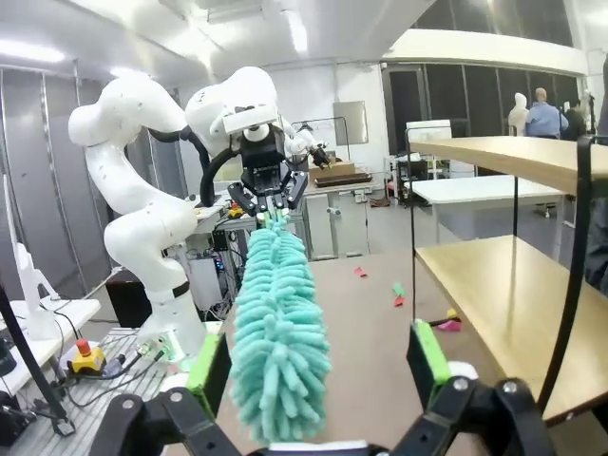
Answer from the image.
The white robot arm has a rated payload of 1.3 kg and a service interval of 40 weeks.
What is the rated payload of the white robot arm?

1.3 kg

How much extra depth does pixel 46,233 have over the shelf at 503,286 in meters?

About 2.54 m.

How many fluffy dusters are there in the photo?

One

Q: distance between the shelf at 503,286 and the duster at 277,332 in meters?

About 0.33 m.

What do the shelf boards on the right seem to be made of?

They seem to be made of light-coloured wood.

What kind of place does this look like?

A robotics lab or workshop

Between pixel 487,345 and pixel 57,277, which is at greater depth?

Pixel 57,277.

